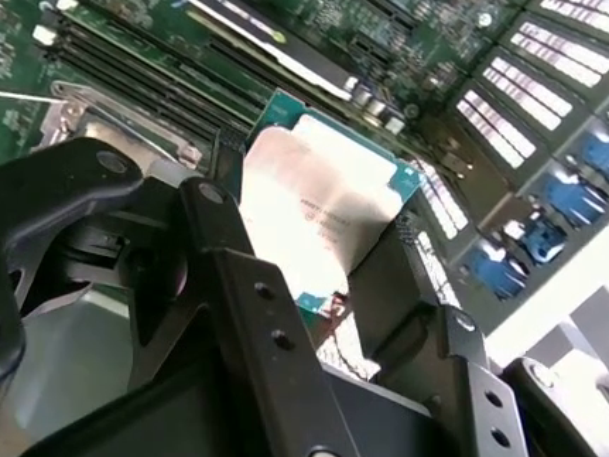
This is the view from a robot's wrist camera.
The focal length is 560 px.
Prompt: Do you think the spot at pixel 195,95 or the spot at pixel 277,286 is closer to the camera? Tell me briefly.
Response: I'd say the spot at pixel 277,286.

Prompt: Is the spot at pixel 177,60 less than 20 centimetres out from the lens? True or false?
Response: False.

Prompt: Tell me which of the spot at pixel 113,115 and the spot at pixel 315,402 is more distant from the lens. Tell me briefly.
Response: The spot at pixel 113,115 is farther.

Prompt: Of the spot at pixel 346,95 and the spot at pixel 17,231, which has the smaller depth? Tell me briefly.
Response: That's the spot at pixel 17,231.

